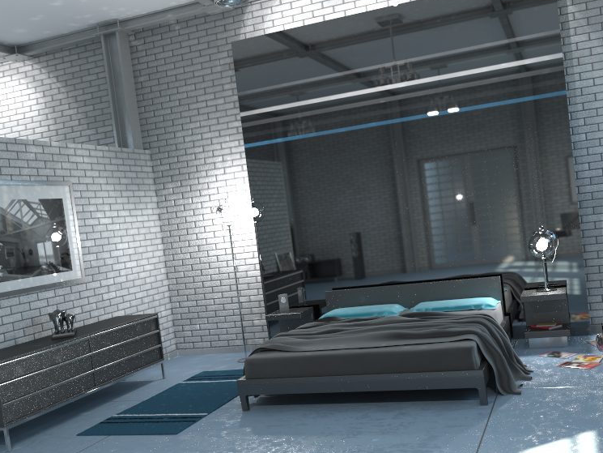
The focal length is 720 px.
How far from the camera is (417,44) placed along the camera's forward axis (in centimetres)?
735

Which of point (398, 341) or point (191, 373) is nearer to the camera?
point (398, 341)

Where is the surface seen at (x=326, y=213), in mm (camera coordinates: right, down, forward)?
(272, -138, 7771)

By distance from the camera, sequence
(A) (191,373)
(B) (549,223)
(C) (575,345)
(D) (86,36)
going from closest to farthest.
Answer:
(C) (575,345), (B) (549,223), (A) (191,373), (D) (86,36)

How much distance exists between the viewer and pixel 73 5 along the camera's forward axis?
305 inches

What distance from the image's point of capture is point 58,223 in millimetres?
6952

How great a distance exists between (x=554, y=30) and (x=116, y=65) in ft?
15.9

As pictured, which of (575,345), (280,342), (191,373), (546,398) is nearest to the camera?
(546,398)

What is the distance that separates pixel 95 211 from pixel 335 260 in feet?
8.47

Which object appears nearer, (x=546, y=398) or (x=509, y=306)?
(x=546, y=398)

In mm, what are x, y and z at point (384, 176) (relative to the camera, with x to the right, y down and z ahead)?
(872, -522, 7530)

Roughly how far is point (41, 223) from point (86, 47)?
3.07 meters

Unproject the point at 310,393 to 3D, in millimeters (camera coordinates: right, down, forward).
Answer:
(75, 1398, 5959)

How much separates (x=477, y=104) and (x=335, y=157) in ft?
5.09

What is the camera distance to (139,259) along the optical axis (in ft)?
26.9

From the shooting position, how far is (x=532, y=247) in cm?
673

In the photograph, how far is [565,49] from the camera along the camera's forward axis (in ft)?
23.0

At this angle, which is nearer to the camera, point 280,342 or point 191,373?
point 280,342

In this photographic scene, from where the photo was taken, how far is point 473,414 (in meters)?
4.80

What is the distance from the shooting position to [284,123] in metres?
7.89

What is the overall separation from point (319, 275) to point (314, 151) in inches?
52.9

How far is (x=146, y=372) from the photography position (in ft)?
25.7

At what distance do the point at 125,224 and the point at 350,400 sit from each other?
3649mm
